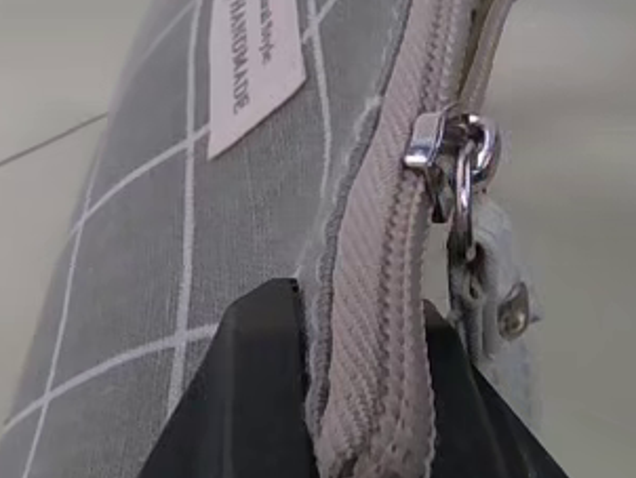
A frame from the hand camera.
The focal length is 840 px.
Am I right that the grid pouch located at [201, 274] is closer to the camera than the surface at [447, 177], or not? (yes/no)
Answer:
no
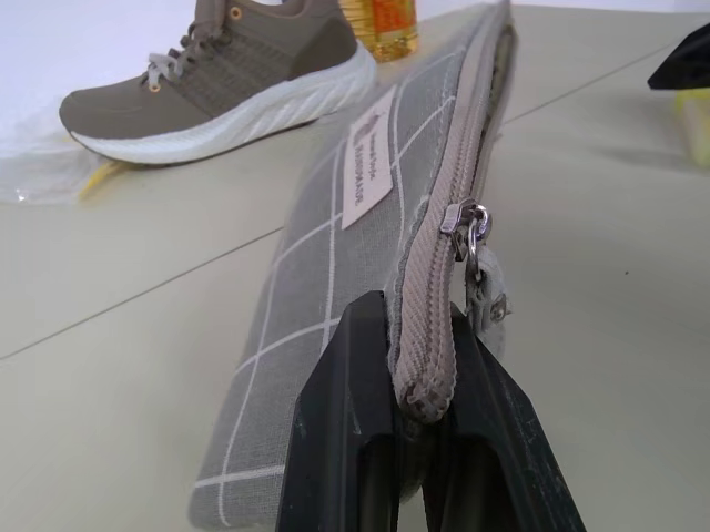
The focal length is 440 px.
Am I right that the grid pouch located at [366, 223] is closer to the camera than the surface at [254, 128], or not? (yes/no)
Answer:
yes
